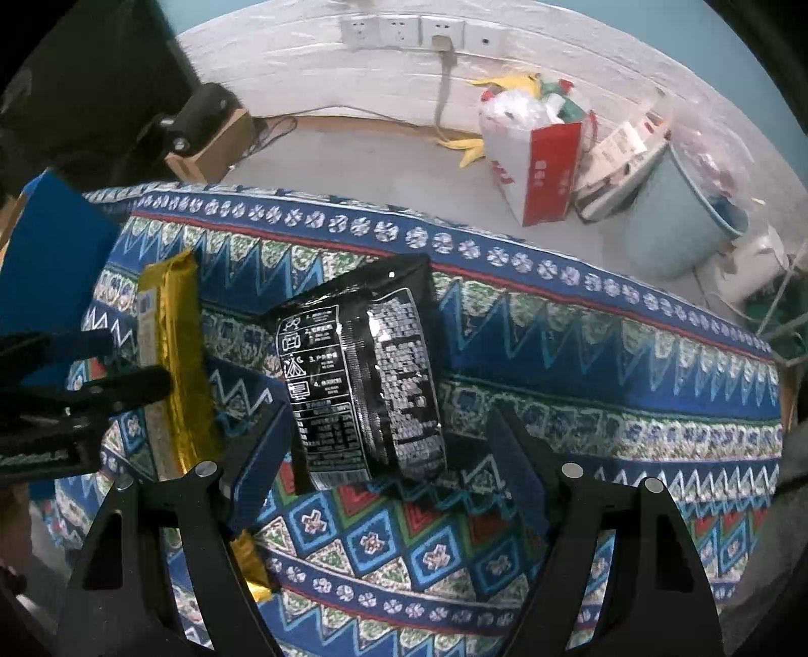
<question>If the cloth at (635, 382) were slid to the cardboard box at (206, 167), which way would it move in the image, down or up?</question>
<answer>Up</answer>
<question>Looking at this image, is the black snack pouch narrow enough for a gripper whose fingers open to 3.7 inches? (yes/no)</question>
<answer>Yes</answer>
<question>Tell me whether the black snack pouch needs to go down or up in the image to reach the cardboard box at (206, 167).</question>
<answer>Up</answer>
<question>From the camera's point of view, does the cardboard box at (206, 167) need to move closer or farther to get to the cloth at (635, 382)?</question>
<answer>Closer</answer>
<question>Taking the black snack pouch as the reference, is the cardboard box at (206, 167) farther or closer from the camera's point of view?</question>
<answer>Farther</answer>
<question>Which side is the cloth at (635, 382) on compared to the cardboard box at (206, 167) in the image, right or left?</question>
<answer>Right</answer>
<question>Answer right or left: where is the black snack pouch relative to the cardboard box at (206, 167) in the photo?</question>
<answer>Right</answer>
